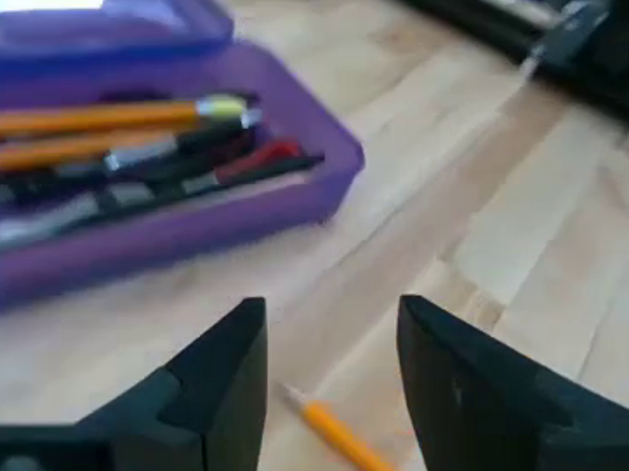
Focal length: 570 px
- Distance of the pencil at [365, 454] from the lens?
A. 46 cm
B. 21 cm
- B.
- how do i move the hand so it points straight at the pencil at [365, 454], left/right and up/down
A. 2 cm to the right, 10 cm up
B. 2 cm to the right, 10 cm down
- B.
